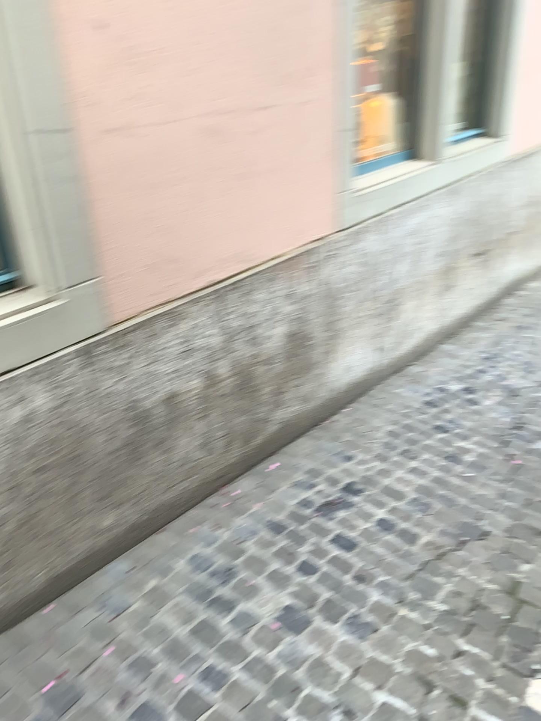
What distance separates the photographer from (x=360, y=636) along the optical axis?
1868 mm

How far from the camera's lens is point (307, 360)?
2912 mm

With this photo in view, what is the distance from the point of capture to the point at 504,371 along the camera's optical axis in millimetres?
3686

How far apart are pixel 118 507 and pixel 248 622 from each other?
60 centimetres

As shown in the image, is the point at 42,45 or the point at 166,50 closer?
the point at 42,45

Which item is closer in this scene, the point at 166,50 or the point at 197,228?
the point at 166,50

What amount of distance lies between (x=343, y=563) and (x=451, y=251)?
2.53 meters

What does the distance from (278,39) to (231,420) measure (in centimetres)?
148

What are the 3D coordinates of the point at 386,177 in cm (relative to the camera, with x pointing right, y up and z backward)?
(63, 94, -321)

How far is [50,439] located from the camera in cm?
183

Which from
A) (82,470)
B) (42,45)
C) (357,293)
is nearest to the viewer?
(42,45)

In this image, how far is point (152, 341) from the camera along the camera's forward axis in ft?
6.85

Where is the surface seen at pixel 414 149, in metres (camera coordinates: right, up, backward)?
(0.85, 1.19, -3.50)

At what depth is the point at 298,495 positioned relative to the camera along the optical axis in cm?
253

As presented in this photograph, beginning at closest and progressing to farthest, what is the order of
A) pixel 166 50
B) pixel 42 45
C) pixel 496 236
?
pixel 42 45 < pixel 166 50 < pixel 496 236

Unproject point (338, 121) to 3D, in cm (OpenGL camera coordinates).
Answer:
(30, 102, -263)

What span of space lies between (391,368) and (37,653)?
257cm

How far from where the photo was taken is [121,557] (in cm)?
216

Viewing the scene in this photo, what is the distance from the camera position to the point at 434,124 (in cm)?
342

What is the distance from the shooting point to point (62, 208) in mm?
1735

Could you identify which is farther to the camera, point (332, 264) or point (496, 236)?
point (496, 236)

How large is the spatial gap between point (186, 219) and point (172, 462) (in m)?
0.92

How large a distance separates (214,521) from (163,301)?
91 centimetres
